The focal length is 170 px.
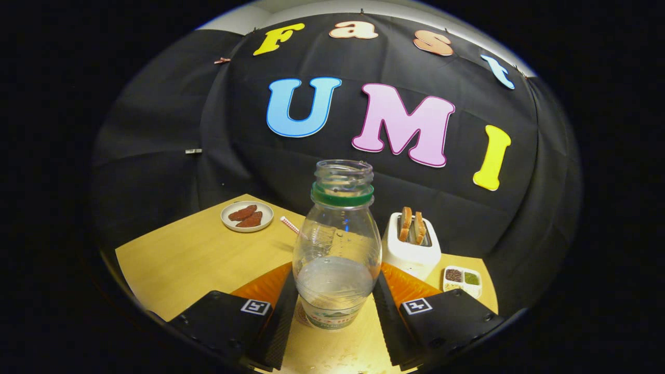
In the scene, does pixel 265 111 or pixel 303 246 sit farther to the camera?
pixel 265 111

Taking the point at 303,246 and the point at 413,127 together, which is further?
the point at 413,127

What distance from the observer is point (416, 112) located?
490mm

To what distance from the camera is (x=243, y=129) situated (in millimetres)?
703

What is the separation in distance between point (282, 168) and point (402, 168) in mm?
482

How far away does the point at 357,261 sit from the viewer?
0.299 feet

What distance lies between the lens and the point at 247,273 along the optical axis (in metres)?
0.329

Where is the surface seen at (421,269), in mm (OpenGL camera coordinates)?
(164, -167, -269)

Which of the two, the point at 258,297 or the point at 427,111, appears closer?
the point at 258,297

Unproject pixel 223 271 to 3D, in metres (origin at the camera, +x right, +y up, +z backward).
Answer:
(-0.276, -0.217, -0.306)

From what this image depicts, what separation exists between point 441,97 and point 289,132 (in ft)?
2.048

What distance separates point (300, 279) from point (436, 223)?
0.648 m

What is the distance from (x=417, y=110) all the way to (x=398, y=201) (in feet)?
1.281

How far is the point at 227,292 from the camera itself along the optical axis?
24.8 centimetres

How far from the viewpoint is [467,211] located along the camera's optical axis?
21.22 inches

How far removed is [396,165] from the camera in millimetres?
566

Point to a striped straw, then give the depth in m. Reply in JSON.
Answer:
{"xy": [289, 224], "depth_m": 0.373}

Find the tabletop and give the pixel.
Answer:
[187,259]

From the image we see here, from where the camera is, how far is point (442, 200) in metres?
0.556
